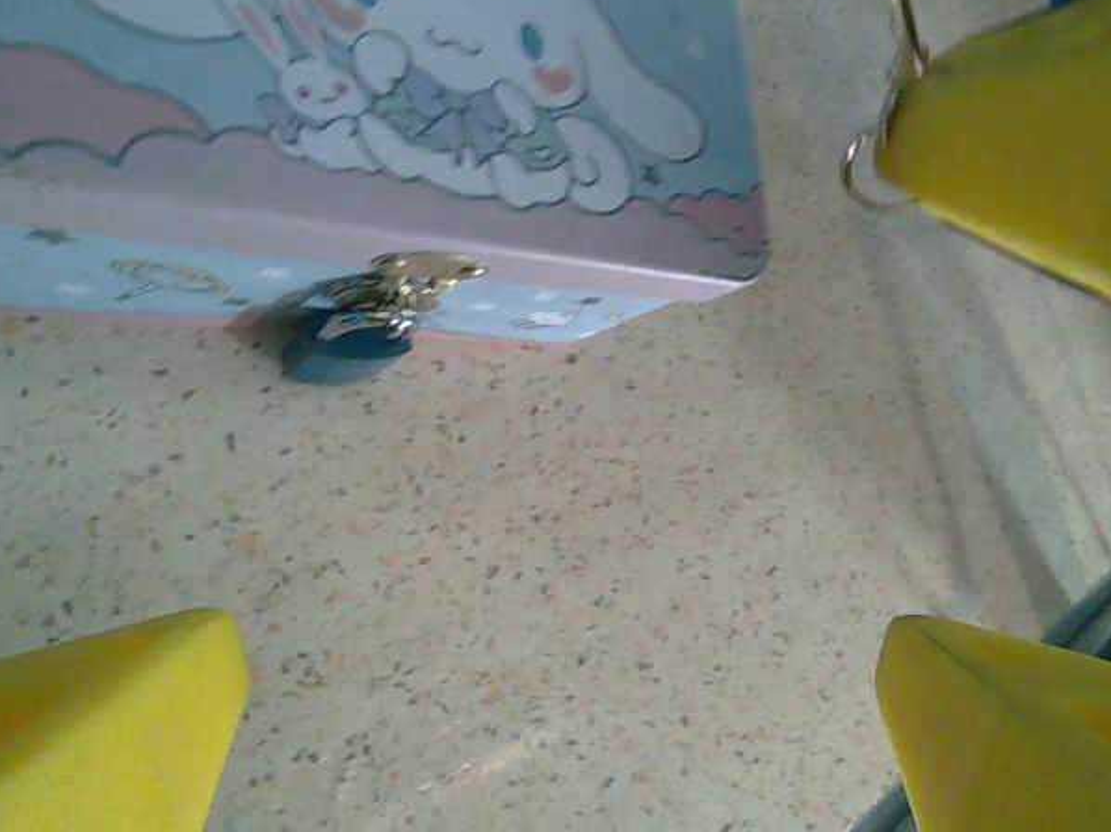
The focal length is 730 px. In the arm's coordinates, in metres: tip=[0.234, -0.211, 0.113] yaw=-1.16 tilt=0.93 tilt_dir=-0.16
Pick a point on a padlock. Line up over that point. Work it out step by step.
Padlock: at (350, 335)
Where the gripper would land: (318, 617)
Gap right in the picture ≈ -0.009 m (measured in the arm's xy plane; from this camera angle, the point appears right of the landing spot)
Gap up in the picture ≈ 0.060 m
Picture right, in the arm's axes = (cos(yaw), sin(yaw)) = (cos(-1.16), sin(-1.16)) = (0.399, -0.917)
Picture up, in the arm's axes = (-sin(yaw), cos(yaw)) = (0.917, 0.399)
Move = gap right × picture right + gap up × picture up = -0.009 × (0.399, -0.917) + 0.060 × (0.917, 0.399) = (0.051, 0.032) m
Goal = tip + move = (0.234, -0.211) + (0.051, 0.032) = (0.285, -0.179) m
Length of the move = √(0.051² + 0.032²) = 0.060 m
Lined up to begin with (within 0.02 m)? 0.060 ≥ 0.02, so no
